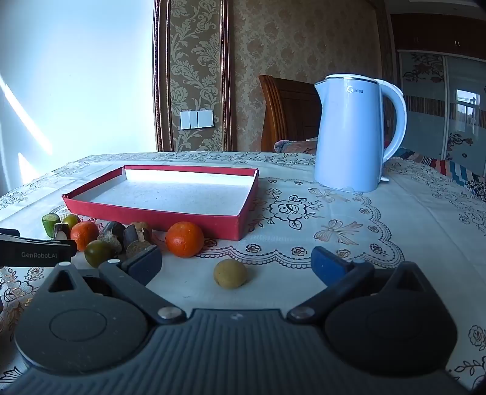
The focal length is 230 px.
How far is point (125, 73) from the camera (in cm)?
87.9
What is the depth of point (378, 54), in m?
1.933
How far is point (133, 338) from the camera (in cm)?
4.3
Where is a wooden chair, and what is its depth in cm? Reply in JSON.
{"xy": [288, 112], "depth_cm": 130.2}
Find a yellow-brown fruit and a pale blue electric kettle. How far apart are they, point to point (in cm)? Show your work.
Yellow-brown fruit: at (230, 273), depth ≈ 19.2 cm
Pale blue electric kettle: at (352, 134), depth ≈ 38.5 cm
Difference across the image ≈ 29.3 cm
Depth difference = 38.5 - 19.2 = 19.3 cm
Total distance = sqrt(difference across the image^2 + depth difference^2) = sqrt(29.3^2 + 19.3^2) = 35.1 cm
